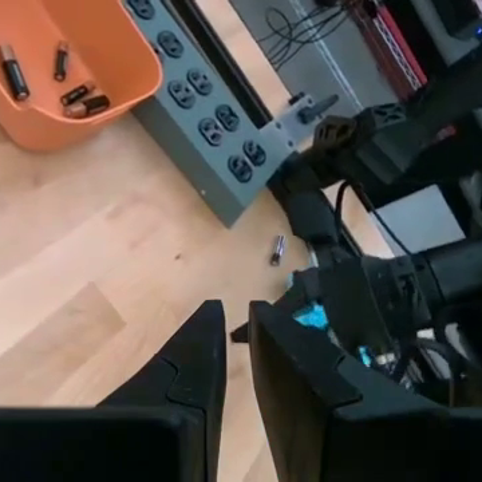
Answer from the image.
Prompt: A person faces the camera. To push the power strip toward the small dark battery at (x=14, y=75), which way should they slide it, their left or right?
Response: right

Prompt: When the small dark battery at (x=14, y=75) and the power strip are slid together sideways, which edge of the small dark battery at (x=14, y=75) makes contact, left or right?
Response: right

